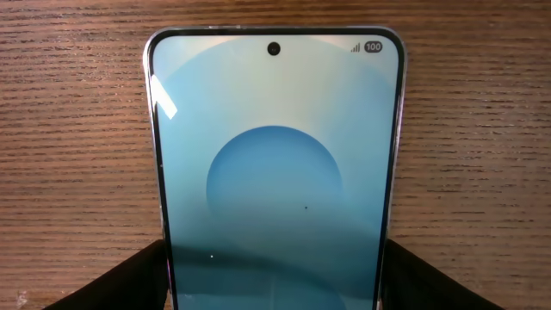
depth reading for pixel x=107, y=52: 0.083 meters
depth at pixel x=76, y=189: 0.094 meters
camera range to pixel x=284, y=65: 0.075 meters
depth of pixel x=221, y=21: 0.081 meters
range to pixel x=328, y=96: 0.077 meters
